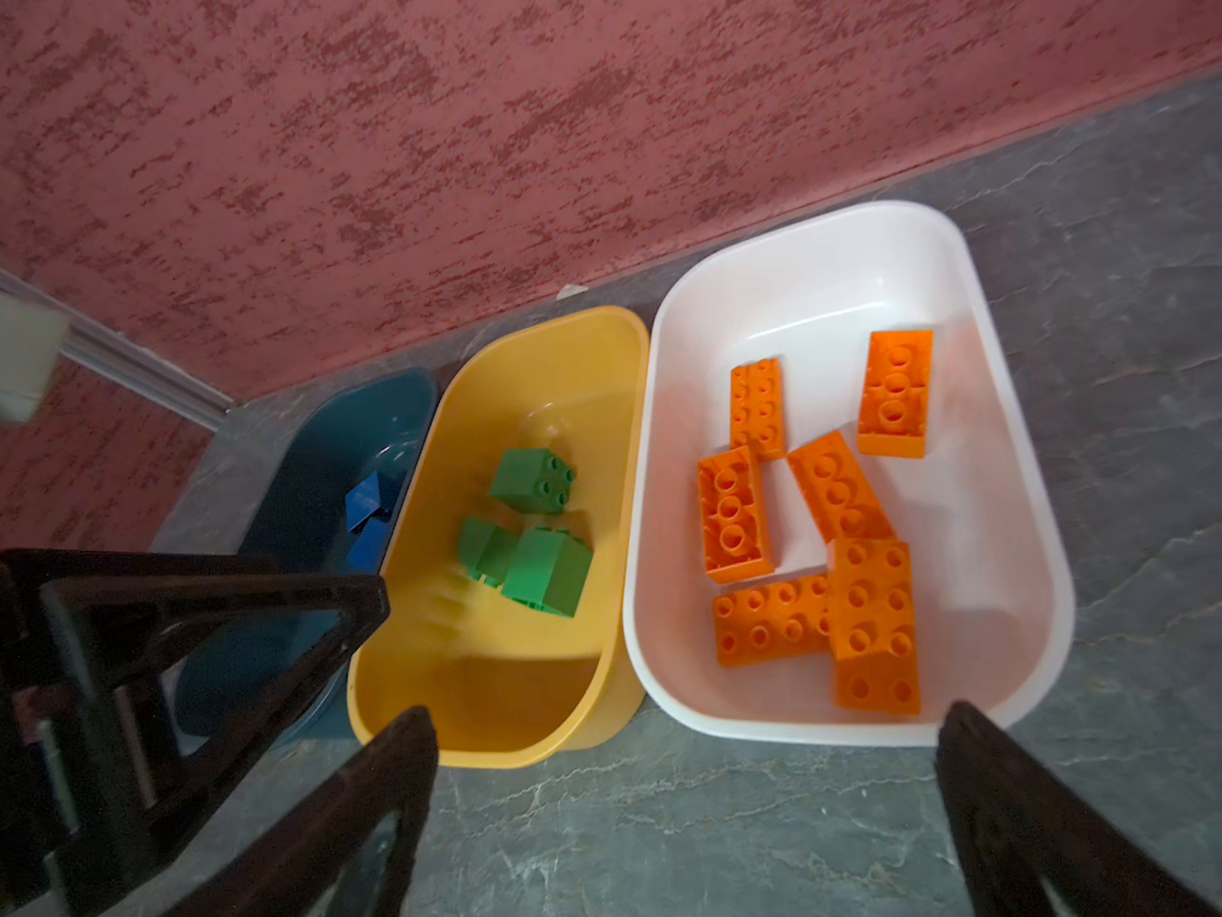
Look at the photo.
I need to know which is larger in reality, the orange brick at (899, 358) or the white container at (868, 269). Probably the white container.
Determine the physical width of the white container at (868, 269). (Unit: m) Just about 0.165 metres.
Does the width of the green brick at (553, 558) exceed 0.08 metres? no
